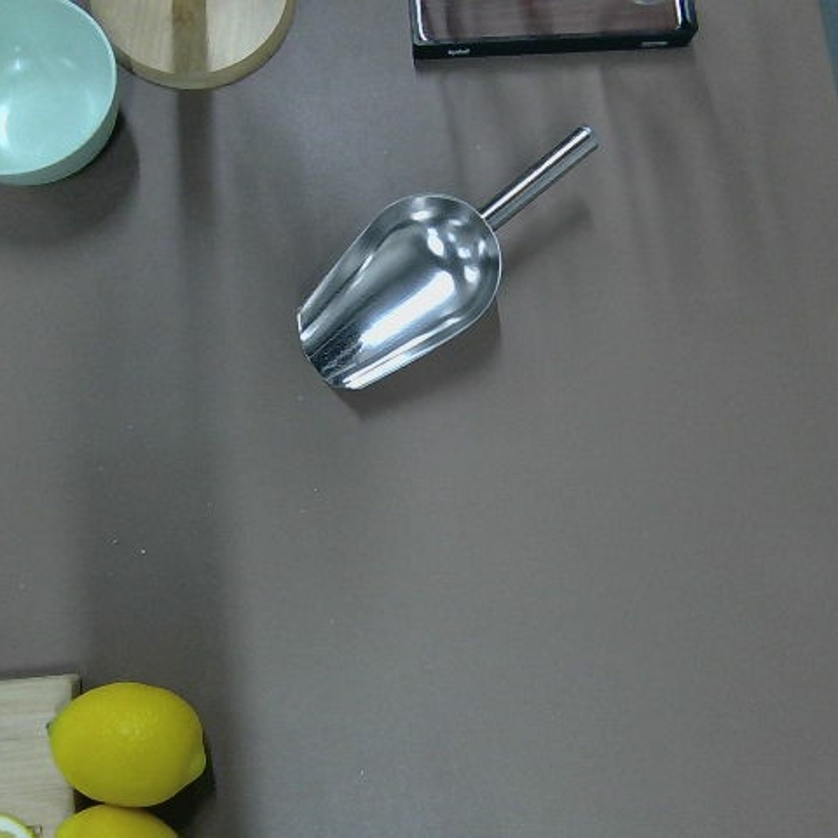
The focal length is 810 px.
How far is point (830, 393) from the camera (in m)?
0.556
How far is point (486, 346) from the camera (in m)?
0.555
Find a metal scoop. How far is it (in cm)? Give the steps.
Location: (416, 280)
Edges: (400, 200), (496, 291)
Apparent size = sqrt((496 - 400)**2 + (291 - 200)**2) = 132 px
Real size ~ 8.9 cm
Depth = focal length * real size / apparent size = 810 * 8.9 / 132 = 54.6 cm
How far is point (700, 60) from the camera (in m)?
0.601
